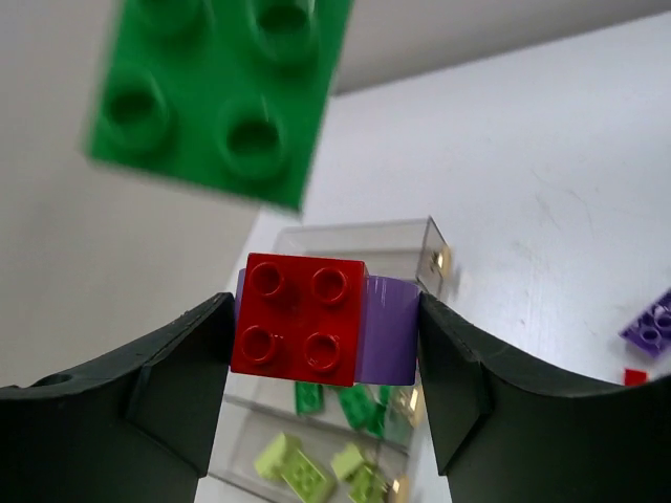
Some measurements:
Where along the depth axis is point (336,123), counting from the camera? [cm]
Approximately 76.9 cm.
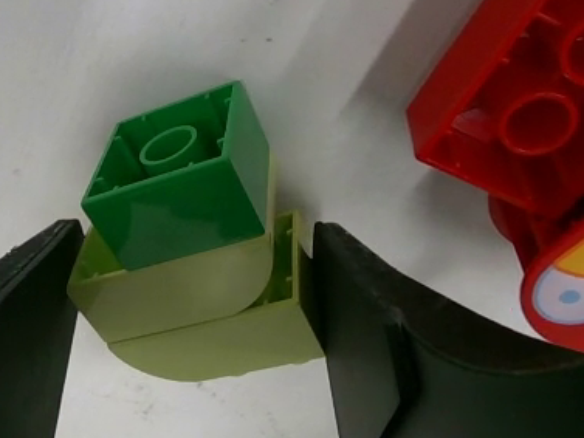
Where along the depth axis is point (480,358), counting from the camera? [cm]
Approximately 7.0 cm.
